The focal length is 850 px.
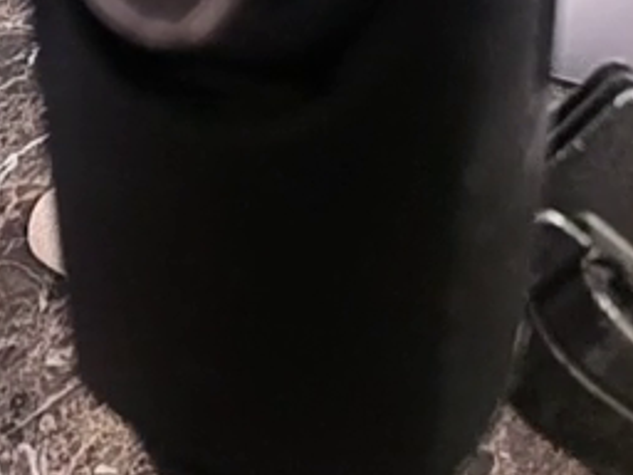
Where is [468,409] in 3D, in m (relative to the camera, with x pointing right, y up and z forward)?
(0.009, -0.011, 0.051)

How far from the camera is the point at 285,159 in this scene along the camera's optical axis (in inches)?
1.66

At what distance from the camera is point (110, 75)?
0.137 ft

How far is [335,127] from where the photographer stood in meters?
0.041

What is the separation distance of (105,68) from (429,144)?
1.7cm

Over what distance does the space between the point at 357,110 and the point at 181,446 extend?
0.026 m

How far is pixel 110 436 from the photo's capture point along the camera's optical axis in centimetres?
35.2

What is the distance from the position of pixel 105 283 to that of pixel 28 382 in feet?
1.144

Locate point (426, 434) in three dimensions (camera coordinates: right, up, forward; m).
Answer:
(0.007, -0.012, 0.051)

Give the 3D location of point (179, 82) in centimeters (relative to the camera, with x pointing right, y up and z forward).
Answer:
(-0.7, 0.8, 4.1)

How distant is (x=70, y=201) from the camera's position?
4.8 cm

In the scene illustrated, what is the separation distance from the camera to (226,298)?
47mm

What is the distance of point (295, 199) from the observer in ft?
0.141

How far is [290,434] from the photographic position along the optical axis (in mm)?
51

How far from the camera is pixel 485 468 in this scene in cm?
34.4

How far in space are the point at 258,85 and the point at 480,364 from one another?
21 millimetres

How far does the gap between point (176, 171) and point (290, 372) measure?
14 millimetres
